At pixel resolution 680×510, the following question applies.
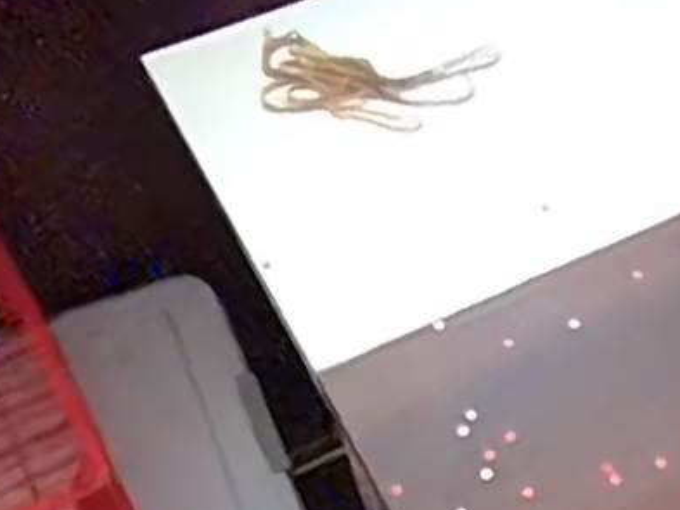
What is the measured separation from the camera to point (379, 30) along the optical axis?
745 mm

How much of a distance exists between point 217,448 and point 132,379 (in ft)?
0.407

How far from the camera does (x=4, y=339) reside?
1064mm

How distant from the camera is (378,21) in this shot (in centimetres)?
74.5

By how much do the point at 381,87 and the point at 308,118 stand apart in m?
0.046

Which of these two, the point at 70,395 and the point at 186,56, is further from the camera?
the point at 70,395

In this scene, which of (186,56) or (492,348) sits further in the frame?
(186,56)

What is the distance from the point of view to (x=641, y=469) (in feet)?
1.454

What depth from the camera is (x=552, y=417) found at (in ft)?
1.529

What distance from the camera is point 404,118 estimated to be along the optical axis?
0.641m

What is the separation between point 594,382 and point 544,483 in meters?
0.055

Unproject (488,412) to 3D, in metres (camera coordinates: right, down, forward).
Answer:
(0.065, 0.069, 0.477)

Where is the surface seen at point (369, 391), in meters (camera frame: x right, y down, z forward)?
(0.014, 0.061, 0.496)

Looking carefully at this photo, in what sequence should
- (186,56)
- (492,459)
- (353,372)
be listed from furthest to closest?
(186,56) → (353,372) → (492,459)

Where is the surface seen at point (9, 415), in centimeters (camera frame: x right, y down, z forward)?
(-29.4, 14.8, 105.6)

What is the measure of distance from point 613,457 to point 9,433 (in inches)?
29.01

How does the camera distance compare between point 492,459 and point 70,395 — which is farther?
point 70,395

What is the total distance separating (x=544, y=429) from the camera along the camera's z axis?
0.463m

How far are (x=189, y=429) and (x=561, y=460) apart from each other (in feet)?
2.798

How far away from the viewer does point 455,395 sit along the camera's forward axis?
19.15 inches

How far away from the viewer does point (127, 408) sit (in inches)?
48.94

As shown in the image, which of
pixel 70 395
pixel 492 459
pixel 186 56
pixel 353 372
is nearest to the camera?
pixel 492 459

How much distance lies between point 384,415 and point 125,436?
825mm
